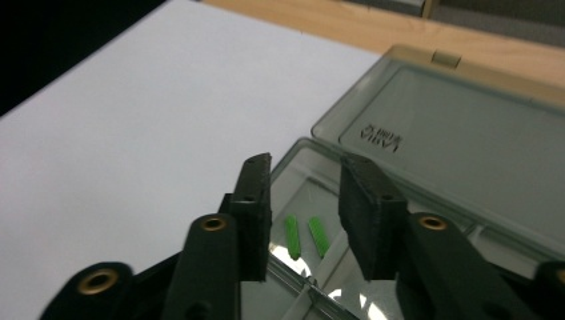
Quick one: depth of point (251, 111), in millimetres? Approximately 243 mm.
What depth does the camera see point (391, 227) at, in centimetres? Approximately 7.0 cm.
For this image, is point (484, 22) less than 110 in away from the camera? Yes.
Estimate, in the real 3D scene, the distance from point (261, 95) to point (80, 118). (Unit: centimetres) Approximately 17.7 cm.
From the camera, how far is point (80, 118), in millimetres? Approximately 274 mm.
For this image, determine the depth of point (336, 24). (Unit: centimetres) Approximately 32.4 cm.
